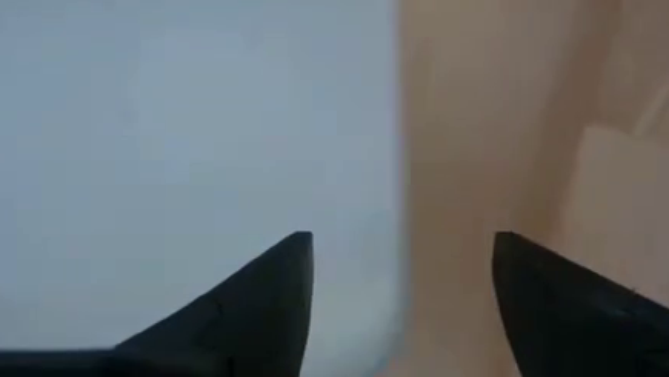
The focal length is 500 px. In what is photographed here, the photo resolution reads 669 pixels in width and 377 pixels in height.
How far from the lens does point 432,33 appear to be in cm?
17.4

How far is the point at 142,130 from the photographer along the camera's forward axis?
0.194 m

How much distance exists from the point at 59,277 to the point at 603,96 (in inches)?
8.35

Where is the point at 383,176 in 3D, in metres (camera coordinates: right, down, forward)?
(0.018, -0.004, 0.177)

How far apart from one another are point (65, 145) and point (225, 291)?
15.6 cm

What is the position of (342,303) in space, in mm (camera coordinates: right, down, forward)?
(3, 41, 180)

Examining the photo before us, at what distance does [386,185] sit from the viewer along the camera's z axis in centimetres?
17.7

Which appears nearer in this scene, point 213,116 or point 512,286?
point 512,286

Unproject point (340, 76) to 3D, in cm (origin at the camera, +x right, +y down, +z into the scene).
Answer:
(0.2, -4.1, 18.0)

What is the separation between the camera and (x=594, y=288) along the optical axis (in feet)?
0.249

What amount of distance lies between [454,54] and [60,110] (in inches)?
6.03

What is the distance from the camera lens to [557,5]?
0.166m

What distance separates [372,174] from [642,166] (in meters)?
0.091

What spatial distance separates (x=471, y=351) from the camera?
0.562 ft

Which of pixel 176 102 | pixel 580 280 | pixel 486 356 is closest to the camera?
pixel 580 280

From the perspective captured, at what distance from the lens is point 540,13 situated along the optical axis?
6.58 inches

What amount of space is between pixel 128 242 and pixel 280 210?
0.200 feet

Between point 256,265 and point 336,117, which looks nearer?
point 256,265

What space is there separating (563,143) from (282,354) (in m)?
0.128

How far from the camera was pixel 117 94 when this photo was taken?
196 millimetres

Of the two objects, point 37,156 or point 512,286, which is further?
point 37,156

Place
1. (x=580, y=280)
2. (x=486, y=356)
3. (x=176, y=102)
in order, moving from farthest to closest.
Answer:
(x=176, y=102)
(x=486, y=356)
(x=580, y=280)

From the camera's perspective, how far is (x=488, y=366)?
0.170m
